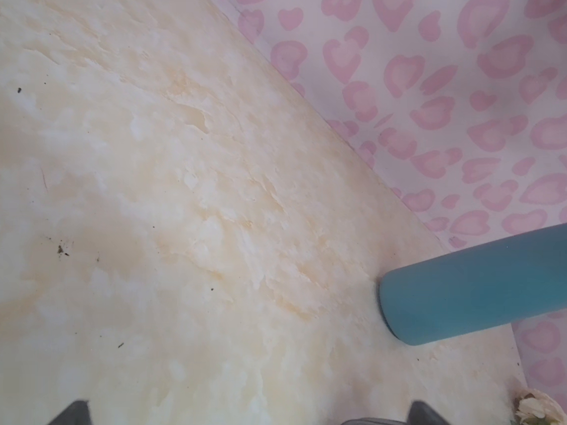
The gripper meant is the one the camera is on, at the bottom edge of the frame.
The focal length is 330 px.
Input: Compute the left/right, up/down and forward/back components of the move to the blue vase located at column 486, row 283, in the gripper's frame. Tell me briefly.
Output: Go 10.6 inches right, 4.9 inches down and 9.3 inches forward.
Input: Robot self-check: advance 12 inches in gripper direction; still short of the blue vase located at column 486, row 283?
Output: No.
